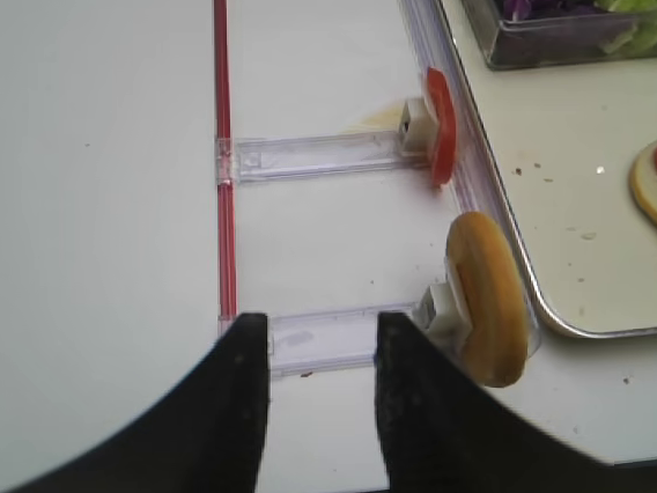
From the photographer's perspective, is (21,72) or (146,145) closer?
(146,145)

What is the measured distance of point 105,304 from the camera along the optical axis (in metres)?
0.355

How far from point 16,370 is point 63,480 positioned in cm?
31.7

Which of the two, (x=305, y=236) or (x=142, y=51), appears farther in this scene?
(x=142, y=51)

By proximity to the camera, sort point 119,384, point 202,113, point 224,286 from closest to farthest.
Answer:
point 119,384, point 224,286, point 202,113

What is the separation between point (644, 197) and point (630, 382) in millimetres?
126

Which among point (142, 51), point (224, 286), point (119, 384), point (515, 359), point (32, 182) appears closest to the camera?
point (515, 359)

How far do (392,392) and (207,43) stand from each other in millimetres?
433

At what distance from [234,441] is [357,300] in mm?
281

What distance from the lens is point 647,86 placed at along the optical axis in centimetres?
45.0

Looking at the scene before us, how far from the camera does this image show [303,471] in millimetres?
312

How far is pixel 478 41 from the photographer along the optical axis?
46.9 centimetres

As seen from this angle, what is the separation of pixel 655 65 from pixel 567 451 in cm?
48.8

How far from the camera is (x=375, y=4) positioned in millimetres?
497

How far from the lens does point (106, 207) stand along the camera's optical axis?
38.9cm

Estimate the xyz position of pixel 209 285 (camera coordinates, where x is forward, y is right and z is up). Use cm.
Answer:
(36.2, -7.6, -2.5)

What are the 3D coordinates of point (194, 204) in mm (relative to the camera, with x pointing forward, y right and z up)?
(392, -93, 29)

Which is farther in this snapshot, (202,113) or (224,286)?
(202,113)

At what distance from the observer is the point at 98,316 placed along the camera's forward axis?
351 mm

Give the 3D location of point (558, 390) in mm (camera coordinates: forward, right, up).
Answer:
(335, 132, -83)

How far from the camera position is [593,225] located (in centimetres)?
38.7

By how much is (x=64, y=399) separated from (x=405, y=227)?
9.20 inches

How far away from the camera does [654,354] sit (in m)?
0.347
